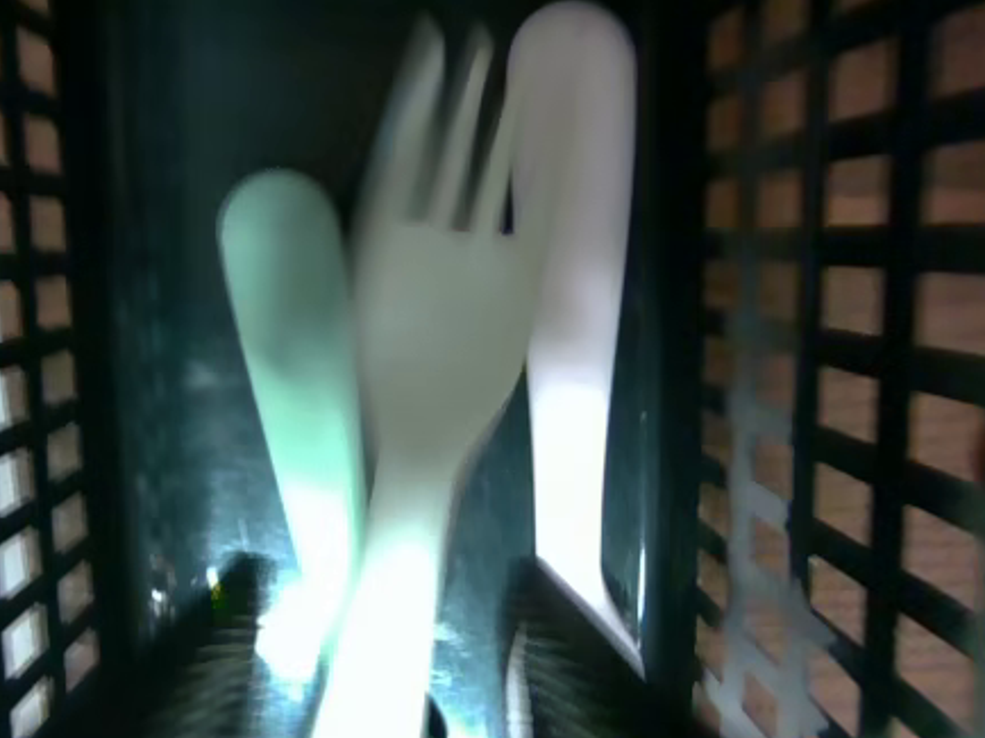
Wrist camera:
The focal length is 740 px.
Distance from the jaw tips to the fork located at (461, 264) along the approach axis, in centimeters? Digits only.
5.0

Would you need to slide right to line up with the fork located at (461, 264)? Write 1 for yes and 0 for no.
1

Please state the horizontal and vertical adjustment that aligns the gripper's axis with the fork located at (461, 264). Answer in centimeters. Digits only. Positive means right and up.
1.3, 3.0

